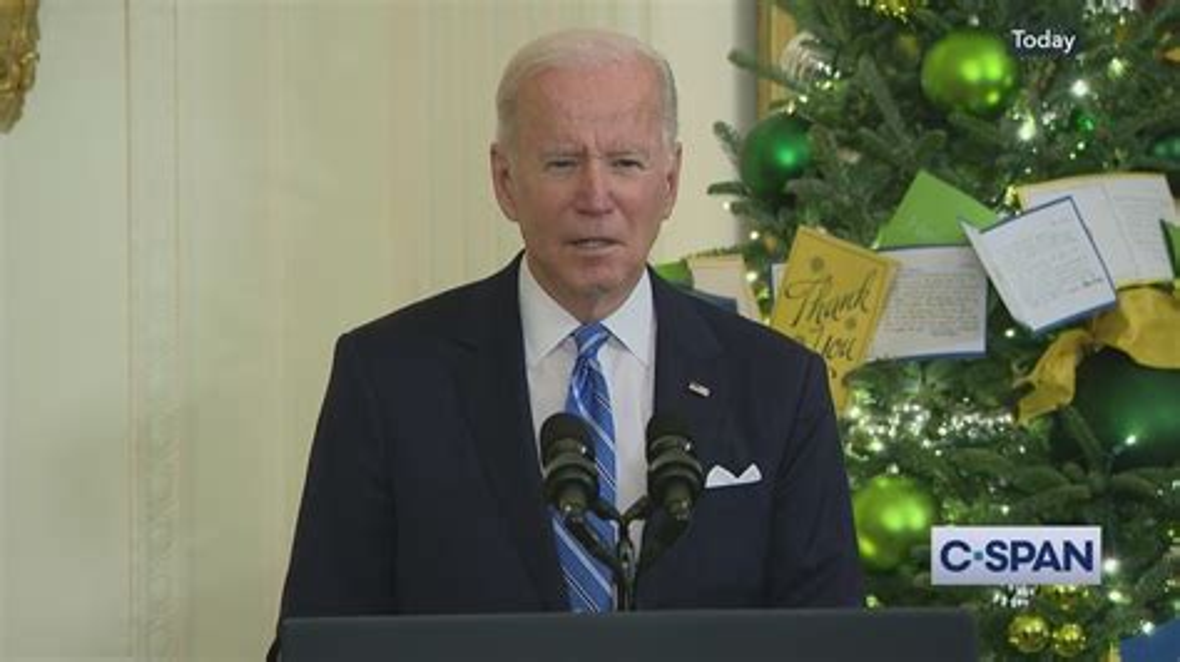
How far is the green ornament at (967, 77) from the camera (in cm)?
655.9
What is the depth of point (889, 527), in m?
6.39
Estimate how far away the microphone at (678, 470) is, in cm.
337.7
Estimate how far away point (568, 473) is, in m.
3.38
